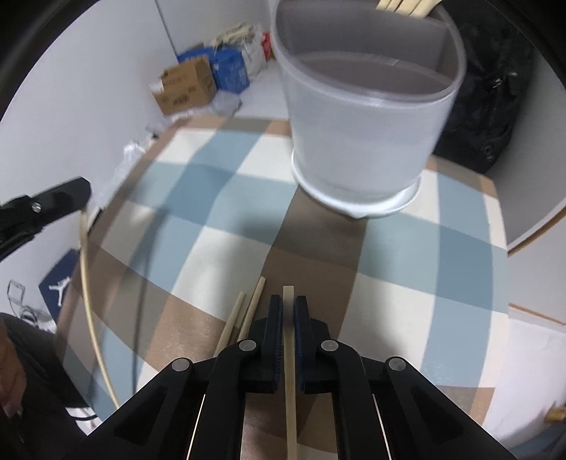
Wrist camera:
**Question:** Can you tell me whether point (151, 351) or point (266, 71) is closer to the camera?
A) point (151, 351)
B) point (266, 71)
**Answer:** A)

**Question:** What's the depth of point (248, 186) in this frame?
A) 8.5 cm
B) 18.6 cm
**Answer:** B)

**Question:** Compute the norm of the vector from point (266, 71) to point (192, 346).
A) 114.9 cm
B) 166.3 cm
C) 54.9 cm
D) 79.4 cm
**Answer:** B)

**Question:** What depth does the camera see point (169, 211) at?
A) 18.4 cm
B) 8.4 cm
**Answer:** A)

